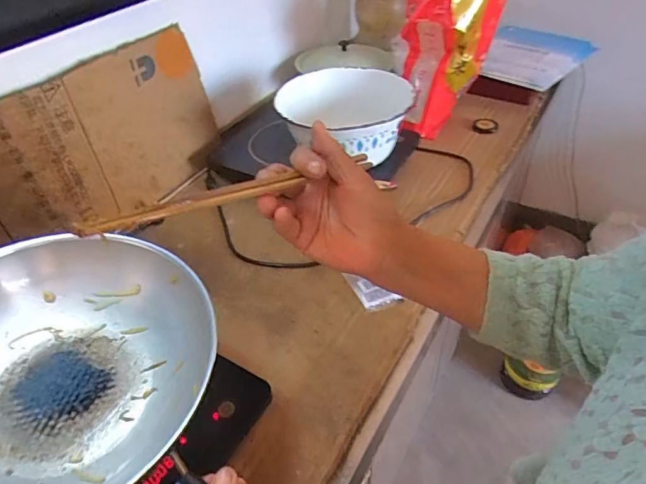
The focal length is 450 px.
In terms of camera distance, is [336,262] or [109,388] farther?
[109,388]

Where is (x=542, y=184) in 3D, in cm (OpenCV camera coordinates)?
(74.7, -19.7, 152.8)

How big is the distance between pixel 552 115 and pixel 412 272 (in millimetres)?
1148

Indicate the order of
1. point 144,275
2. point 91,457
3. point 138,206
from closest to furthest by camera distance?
point 91,457 < point 144,275 < point 138,206

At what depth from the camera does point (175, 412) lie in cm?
45.1

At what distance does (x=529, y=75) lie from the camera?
1.084 meters

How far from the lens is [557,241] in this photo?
1.552 metres

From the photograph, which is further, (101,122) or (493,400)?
(493,400)

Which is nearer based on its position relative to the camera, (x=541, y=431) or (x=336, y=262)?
(x=336, y=262)

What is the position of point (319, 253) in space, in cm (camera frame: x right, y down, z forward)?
(-0.3, 0.9, 36.2)

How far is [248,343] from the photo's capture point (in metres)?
0.634

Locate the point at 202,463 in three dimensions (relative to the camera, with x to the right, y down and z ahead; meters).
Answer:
(-0.133, 0.245, 0.496)

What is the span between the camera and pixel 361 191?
1.119 ft

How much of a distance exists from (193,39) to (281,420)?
79.41 inches

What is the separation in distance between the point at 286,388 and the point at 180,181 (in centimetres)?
55.8

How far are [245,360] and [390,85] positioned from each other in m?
0.623

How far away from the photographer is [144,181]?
876 mm

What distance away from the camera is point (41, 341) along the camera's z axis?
1.698 ft

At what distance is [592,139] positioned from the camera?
1409 millimetres

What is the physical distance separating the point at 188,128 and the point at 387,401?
69.4 centimetres

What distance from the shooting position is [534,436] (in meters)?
1.341

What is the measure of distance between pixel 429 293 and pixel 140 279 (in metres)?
0.359

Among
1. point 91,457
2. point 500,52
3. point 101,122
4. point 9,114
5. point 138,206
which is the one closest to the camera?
point 91,457
